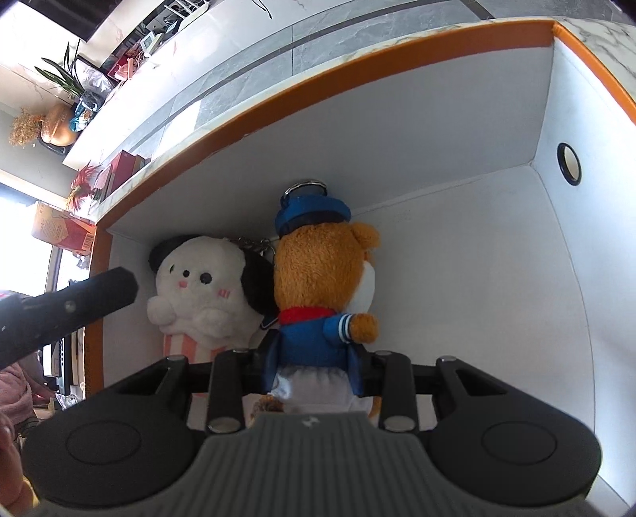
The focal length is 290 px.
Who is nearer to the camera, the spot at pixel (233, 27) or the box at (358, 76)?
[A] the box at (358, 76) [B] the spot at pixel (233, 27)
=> A
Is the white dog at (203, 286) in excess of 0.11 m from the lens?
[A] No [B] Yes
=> B
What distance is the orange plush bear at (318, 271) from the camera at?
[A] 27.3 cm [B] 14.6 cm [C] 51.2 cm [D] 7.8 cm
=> B
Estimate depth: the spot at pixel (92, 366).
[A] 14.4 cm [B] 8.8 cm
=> A
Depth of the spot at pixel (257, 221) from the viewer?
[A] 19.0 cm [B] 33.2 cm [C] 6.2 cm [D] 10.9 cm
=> A
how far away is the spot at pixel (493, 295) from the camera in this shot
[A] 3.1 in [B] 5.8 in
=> B
